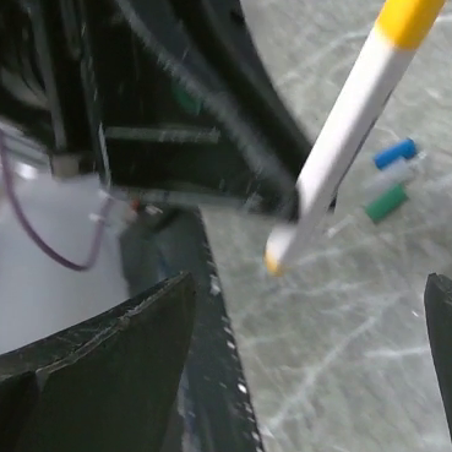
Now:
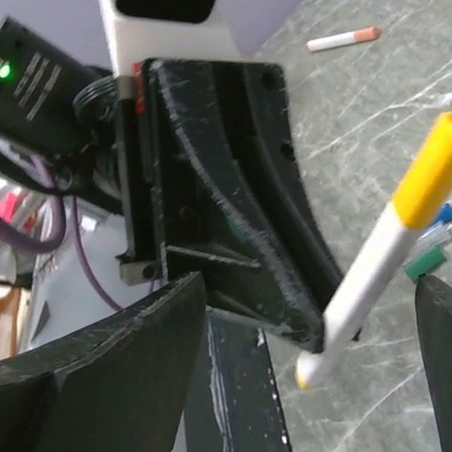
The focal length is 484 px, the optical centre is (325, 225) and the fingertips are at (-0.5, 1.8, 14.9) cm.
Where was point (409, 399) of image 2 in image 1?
[371, 344]
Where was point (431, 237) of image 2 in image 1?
[392, 174]
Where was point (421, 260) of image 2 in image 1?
[383, 200]
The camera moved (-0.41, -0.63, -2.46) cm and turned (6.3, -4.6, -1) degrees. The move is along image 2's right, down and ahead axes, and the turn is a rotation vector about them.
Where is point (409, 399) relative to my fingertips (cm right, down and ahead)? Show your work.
Same point in image 1: (371, 344)
Lens distortion: small
With the camera's turn undone = (371, 344) rotated by (-6.3, 4.6, 1) degrees = (410, 405)
Shift in y = 405 − 399 = 6 px, too small to triangulate
Depth by eye ≈ 32.5 cm
Right of the camera = (x − centre x) × depth / focal length = (409 − 325) × 32.5 / 484 = 5.6 cm
Down from the camera = (y − centre y) × depth / focal length = (399 − 225) × 32.5 / 484 = 11.7 cm
From the fingertips = (right, down, depth) − fingertips = (5.6, 11.7, 32.5) − (-0.5, 1.8, 14.9) = (6.1, 9.9, 17.6) cm
If I closed now, would that point be between the fingertips? no
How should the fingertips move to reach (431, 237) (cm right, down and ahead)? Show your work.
Same point in image 1: (392, 174)
Lens distortion: small
With the camera's turn undone = (392, 174) rotated by (-6.3, 4.6, 1) degrees = (432, 229)
Shift in y = 229 − 237 = -8 px, too small to triangulate
Depth by eye ≈ 36.2 cm
Right of the camera = (x − centre x) × depth / focal length = (431 − 325) × 36.2 / 484 = 7.9 cm
Down from the camera = (y − centre y) × depth / focal length = (237 − 225) × 36.2 / 484 = 0.9 cm
From the fingertips = (right, down, depth) − fingertips = (7.9, 0.9, 36.2) − (-0.5, 1.8, 14.9) = (8.4, -0.9, 21.3) cm
If I closed now, would that point be between the fingertips? no
